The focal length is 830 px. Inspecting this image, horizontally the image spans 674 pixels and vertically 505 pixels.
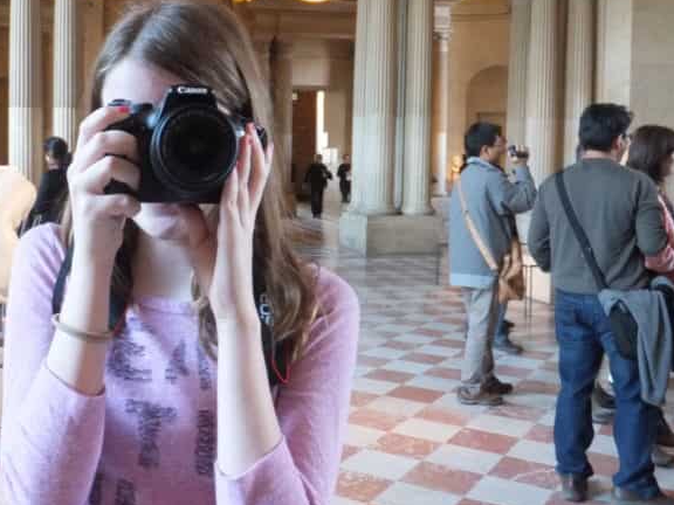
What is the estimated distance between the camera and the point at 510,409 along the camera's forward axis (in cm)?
647

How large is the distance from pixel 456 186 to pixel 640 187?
6.25ft

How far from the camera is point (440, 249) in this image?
15.5 meters

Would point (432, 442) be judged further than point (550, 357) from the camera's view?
No

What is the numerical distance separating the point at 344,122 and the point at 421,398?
22684mm

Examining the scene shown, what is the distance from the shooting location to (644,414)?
181 inches

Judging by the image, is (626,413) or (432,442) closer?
(626,413)

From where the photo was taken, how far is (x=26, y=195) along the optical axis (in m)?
5.61

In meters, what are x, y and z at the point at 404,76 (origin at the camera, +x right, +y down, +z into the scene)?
(1.26, -3.35, 15.85)

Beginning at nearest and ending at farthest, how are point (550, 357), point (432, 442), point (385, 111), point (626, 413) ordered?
1. point (626, 413)
2. point (432, 442)
3. point (550, 357)
4. point (385, 111)

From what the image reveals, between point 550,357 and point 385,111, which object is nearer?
point 550,357

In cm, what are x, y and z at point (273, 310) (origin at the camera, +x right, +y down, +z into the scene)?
(-9, 8, 123)

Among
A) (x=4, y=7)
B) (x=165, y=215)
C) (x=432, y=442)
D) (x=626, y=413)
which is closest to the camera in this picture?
(x=165, y=215)

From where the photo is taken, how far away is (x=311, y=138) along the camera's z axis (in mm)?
31787

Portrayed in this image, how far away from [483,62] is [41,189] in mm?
22817

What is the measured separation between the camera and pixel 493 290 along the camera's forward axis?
6281 mm

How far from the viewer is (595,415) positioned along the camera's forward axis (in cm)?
636

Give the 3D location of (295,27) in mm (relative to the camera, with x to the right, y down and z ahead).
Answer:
(-1228, -6681, 24311)

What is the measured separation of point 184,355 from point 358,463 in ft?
13.6

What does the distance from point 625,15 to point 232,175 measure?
51.9 feet

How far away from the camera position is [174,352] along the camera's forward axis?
1.26 metres

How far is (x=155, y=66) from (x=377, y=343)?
7431mm

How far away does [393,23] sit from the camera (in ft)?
50.6
